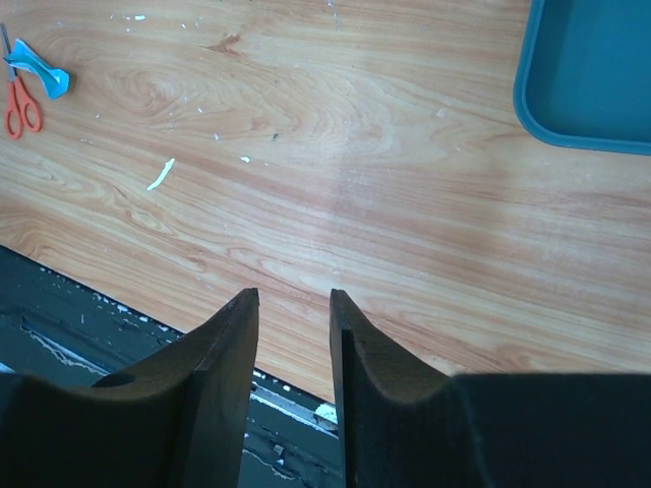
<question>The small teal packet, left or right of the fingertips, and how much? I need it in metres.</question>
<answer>0.221 m left.</answer>
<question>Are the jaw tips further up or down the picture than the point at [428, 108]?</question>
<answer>Down.</answer>
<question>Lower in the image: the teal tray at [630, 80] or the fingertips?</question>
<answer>The fingertips.</answer>
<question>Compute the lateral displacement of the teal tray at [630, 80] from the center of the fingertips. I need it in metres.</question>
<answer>0.145 m right.</answer>
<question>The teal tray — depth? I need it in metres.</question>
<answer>0.189 m.</answer>
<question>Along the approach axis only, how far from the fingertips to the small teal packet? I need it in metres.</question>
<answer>0.246 m.</answer>
